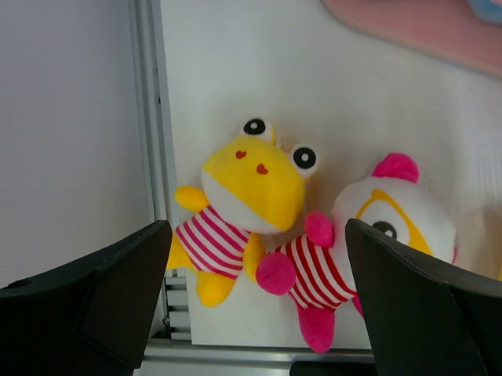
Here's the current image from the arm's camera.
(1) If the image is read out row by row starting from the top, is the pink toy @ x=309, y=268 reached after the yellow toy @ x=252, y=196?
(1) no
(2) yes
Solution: (2) yes
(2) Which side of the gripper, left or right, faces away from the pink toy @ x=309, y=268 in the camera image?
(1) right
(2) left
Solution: (2) left
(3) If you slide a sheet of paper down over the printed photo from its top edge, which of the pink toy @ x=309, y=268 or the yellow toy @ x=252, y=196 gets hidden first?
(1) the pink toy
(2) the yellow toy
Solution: (2) the yellow toy
